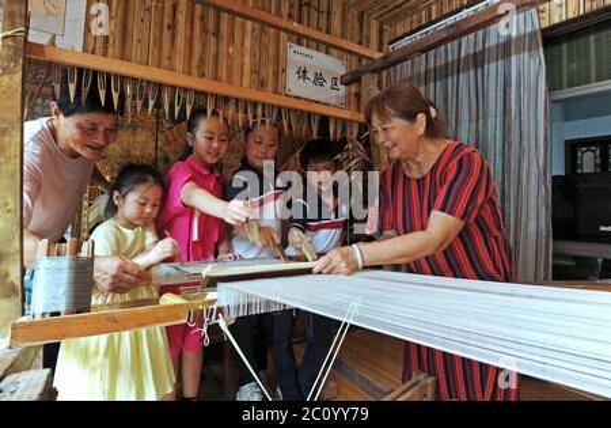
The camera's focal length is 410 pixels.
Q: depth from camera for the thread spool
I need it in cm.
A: 106 cm
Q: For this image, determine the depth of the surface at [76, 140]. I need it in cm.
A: 184 cm
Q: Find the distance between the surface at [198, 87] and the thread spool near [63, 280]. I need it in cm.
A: 112 cm
